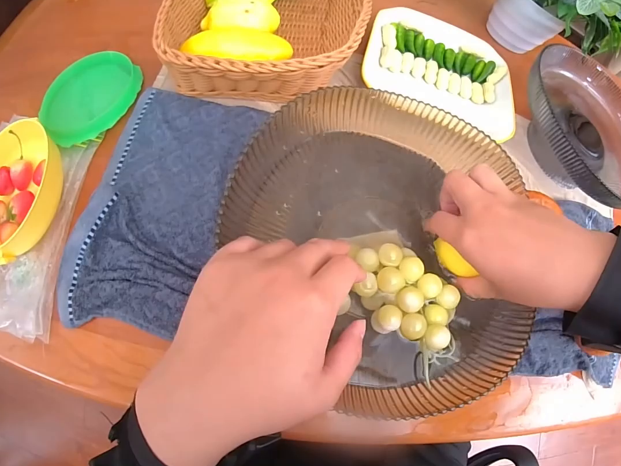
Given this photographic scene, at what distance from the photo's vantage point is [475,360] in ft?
0.839

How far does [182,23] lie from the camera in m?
0.337

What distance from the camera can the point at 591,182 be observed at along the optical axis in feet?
0.970

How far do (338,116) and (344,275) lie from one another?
0.559 feet

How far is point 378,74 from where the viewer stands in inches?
15.02

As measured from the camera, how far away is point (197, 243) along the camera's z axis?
0.309 metres

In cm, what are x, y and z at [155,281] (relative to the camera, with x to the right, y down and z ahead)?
(-13.5, 3.6, 28.2)

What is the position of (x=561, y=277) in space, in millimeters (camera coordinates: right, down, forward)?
(156, 26, 182)

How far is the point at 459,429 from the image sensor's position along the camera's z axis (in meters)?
0.289

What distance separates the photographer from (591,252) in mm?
173

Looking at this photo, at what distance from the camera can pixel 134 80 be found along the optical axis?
0.336 m

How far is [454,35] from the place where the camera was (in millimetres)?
419

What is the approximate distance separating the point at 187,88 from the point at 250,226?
0.178 metres

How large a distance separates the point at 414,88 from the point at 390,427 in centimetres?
37.2

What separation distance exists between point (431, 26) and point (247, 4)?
0.837 feet

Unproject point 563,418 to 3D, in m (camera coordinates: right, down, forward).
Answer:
(0.288, 0.223, 0.301)
